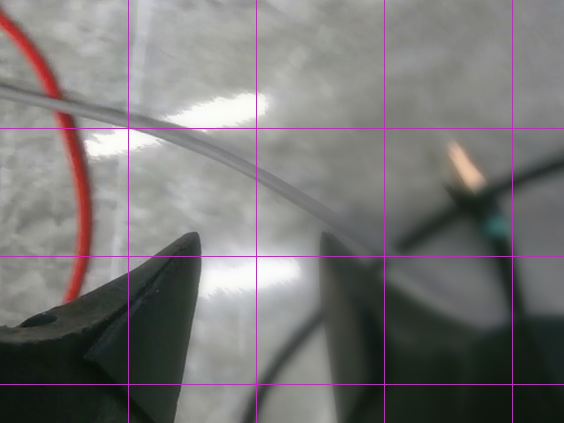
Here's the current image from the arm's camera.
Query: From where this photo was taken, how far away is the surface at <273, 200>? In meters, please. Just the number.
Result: 0.213
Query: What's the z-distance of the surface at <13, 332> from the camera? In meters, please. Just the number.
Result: 0.068
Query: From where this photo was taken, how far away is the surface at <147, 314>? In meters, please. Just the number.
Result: 0.093
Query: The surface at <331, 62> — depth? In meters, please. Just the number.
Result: 0.197
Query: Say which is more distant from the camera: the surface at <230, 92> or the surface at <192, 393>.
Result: surface at <192, 393>
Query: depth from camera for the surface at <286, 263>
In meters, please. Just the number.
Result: 0.217
